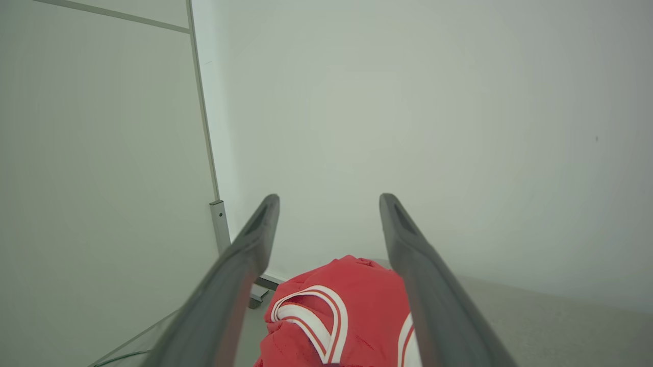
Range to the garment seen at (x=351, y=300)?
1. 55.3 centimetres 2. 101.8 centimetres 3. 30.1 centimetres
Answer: 3.
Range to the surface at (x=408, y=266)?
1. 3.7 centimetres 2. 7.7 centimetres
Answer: 2.
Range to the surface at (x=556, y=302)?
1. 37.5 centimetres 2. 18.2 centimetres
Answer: 1.
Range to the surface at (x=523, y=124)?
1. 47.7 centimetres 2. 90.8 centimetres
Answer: 1.
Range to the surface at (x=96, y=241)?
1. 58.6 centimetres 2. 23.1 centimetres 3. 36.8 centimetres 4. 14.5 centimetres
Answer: 1.
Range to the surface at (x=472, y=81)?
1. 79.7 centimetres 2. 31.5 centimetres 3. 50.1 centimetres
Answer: 3.
